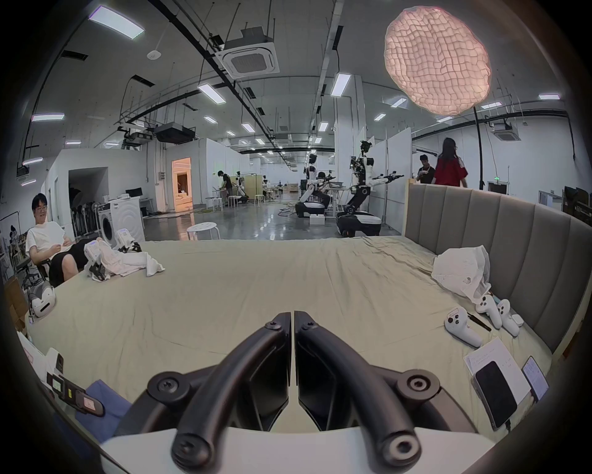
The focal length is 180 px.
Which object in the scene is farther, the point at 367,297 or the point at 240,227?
the point at 240,227

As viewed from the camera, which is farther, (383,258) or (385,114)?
(385,114)

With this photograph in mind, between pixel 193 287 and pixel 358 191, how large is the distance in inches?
100.44

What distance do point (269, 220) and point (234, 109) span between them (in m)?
5.213

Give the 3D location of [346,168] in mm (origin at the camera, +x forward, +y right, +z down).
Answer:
(5336, 1642, -2275)

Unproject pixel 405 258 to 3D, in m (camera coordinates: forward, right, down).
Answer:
(0.701, 0.500, 0.096)

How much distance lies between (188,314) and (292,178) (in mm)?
6826

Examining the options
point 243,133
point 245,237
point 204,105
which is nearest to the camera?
point 245,237

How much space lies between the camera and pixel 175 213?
5365 mm

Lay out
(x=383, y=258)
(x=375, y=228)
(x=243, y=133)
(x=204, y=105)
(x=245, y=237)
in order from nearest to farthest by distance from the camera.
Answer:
1. (x=383, y=258)
2. (x=375, y=228)
3. (x=245, y=237)
4. (x=204, y=105)
5. (x=243, y=133)

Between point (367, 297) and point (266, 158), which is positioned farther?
point (266, 158)

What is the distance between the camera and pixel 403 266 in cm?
64.0

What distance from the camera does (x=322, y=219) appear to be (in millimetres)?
3457

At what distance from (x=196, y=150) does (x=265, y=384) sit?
7.754 meters

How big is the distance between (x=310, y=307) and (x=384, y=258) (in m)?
0.463

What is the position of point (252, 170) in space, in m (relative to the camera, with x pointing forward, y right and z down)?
(6.817, -1.837, -2.776)

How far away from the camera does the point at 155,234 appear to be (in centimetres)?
324.3

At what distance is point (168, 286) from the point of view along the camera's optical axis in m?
0.499

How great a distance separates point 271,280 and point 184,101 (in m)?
7.700

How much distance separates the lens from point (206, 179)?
6014 millimetres

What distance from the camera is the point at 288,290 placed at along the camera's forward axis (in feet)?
1.723

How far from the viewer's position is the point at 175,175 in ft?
19.652

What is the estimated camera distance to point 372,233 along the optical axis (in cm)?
251.8
